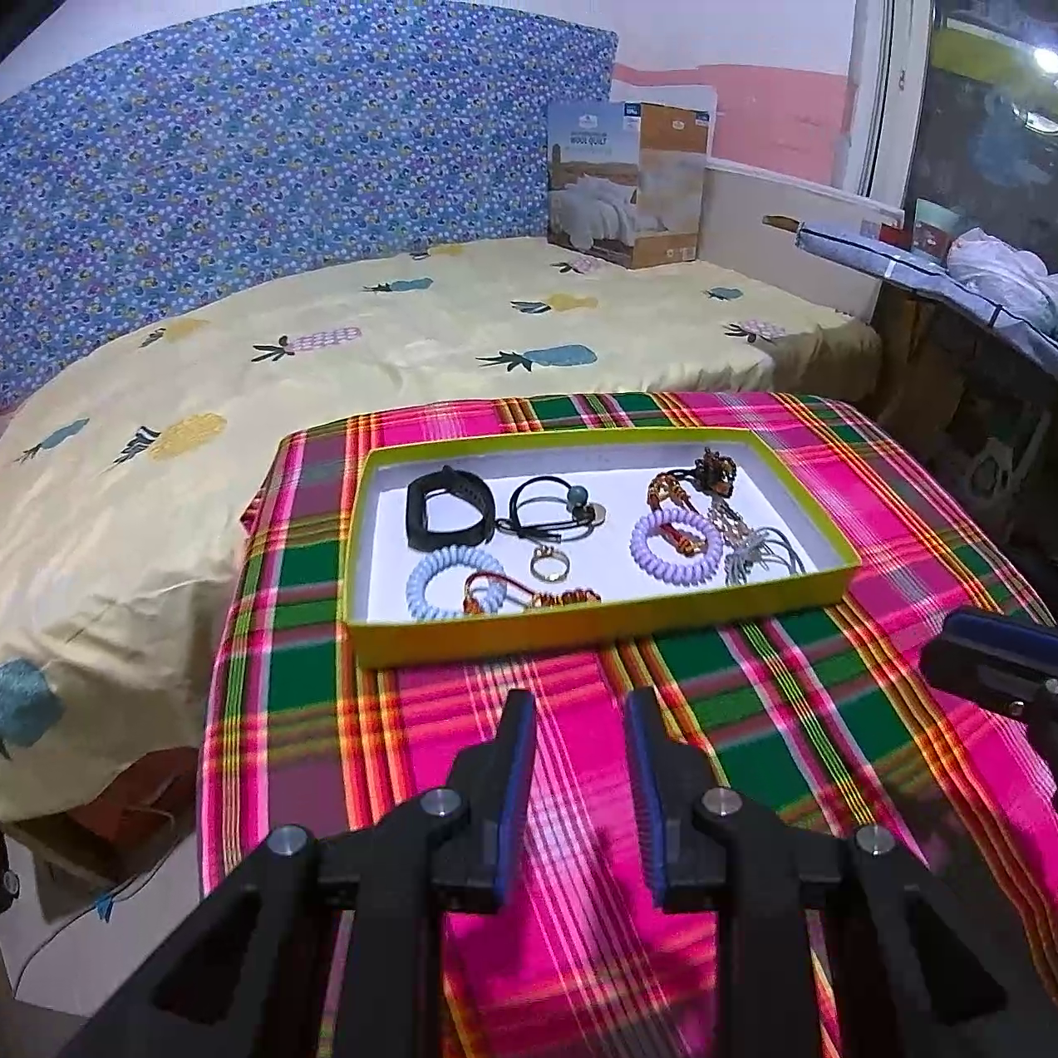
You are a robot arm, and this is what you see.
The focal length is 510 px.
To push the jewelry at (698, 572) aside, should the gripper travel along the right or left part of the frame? Right.
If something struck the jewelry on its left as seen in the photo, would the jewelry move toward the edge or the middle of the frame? The edge.
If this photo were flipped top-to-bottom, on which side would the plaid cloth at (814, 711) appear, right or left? Right.
